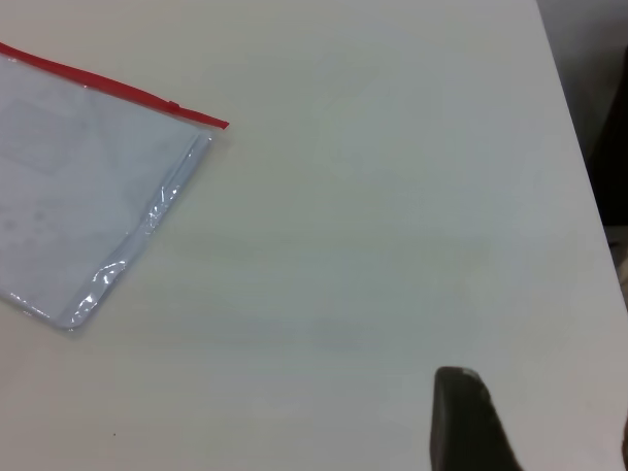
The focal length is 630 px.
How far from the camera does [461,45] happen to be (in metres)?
0.671

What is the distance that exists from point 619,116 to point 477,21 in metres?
0.256

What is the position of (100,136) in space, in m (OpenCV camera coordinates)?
(-0.201, -0.093, 0.594)

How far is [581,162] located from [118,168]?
0.429 m

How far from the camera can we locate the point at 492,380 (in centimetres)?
48.4

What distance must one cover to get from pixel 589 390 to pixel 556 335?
47 mm

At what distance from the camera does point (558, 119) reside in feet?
2.040

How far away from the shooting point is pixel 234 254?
0.533 m

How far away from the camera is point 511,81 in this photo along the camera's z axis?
25.43 inches

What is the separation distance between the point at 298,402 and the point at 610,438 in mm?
230

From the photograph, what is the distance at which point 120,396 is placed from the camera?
469 millimetres

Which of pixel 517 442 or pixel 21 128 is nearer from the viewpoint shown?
pixel 517 442

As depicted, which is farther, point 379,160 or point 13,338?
point 379,160

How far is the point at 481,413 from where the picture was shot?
10.4 centimetres

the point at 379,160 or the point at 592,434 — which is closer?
the point at 592,434

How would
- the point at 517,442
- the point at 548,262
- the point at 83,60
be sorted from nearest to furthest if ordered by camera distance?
1. the point at 517,442
2. the point at 548,262
3. the point at 83,60

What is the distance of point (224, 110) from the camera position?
0.614 metres

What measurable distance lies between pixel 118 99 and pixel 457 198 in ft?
1.116

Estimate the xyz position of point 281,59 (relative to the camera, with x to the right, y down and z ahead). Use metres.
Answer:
(-0.034, -0.183, 0.653)

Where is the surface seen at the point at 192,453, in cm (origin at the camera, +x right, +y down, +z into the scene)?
(-8.7, 15.7, 45.0)

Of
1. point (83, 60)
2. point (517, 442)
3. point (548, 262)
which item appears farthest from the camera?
point (83, 60)

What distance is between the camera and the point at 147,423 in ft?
1.509

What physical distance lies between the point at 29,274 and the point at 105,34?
0.284m
